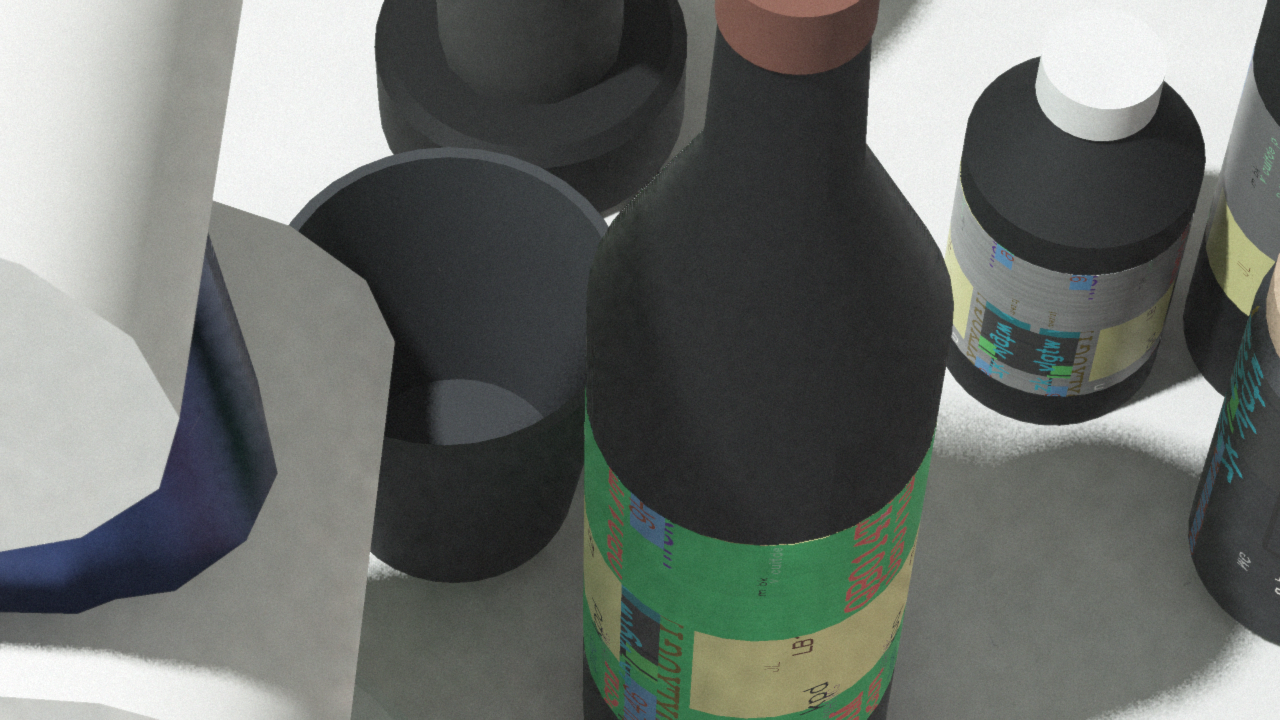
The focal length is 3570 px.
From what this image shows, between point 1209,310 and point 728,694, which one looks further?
point 1209,310

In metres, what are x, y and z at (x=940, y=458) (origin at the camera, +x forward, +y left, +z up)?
(0.933, -0.079, -0.026)

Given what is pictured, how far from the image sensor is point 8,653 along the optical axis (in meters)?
0.64

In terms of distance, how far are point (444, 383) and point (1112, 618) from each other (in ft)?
0.60

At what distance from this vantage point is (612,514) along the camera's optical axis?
77.1 centimetres

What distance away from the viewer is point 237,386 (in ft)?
2.10

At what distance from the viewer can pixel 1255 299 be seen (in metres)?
0.84

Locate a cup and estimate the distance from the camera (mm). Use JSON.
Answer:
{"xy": [470, 349], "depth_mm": 930}

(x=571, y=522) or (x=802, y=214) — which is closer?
(x=802, y=214)

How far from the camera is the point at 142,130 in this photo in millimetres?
542

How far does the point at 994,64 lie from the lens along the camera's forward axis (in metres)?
1.00

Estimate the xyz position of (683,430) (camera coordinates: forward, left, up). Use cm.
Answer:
(71.8, -0.9, -1.4)

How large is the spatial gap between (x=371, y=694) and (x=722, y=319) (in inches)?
7.72

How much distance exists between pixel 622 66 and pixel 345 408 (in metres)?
0.28

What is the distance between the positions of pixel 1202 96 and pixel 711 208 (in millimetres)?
341

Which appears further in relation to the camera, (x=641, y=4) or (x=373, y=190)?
(x=641, y=4)

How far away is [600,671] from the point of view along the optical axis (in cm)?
84.2

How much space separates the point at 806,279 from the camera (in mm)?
693
